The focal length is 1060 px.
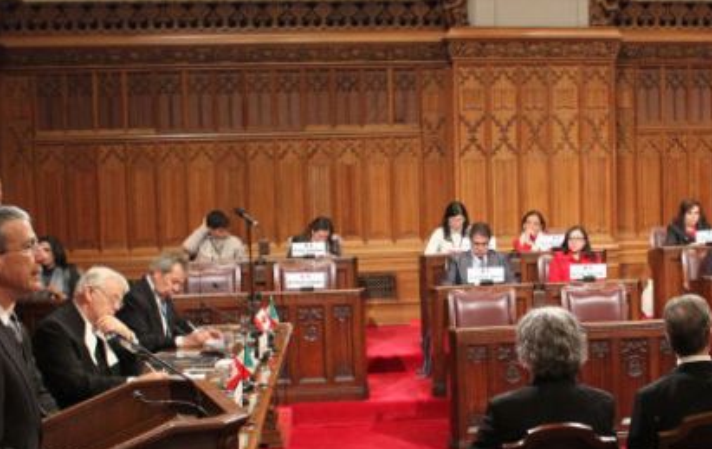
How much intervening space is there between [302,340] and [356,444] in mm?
1121

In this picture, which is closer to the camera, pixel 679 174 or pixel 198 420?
pixel 198 420

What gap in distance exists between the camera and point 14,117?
11504mm

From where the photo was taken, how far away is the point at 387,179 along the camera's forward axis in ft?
38.3

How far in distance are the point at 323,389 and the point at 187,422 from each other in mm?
4549

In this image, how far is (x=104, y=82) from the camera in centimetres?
1155

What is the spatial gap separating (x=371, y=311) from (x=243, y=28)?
326 cm

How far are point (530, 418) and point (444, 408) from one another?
13.6 feet

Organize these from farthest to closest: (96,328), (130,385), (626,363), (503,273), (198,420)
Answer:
(503,273) > (626,363) > (96,328) > (130,385) > (198,420)

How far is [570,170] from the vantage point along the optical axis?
37.0ft

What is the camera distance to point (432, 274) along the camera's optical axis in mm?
9170

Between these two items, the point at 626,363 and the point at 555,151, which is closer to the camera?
the point at 626,363

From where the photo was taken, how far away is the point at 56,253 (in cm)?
875

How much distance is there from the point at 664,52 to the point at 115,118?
6024 millimetres

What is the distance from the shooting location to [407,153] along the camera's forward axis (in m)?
11.7

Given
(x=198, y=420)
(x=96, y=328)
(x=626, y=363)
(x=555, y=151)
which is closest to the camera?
(x=198, y=420)

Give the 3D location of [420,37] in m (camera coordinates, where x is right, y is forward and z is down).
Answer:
(0.69, 11.39, -1.99)

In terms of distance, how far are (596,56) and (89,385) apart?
7.87 metres

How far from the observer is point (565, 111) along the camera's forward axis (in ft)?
36.9

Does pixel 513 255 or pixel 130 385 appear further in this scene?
pixel 513 255

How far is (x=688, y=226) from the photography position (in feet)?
32.6

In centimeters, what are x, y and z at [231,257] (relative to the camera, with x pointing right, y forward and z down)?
(-116, 1005, 31)

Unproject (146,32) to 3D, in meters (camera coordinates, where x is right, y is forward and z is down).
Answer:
(-2.18, 11.42, -2.00)
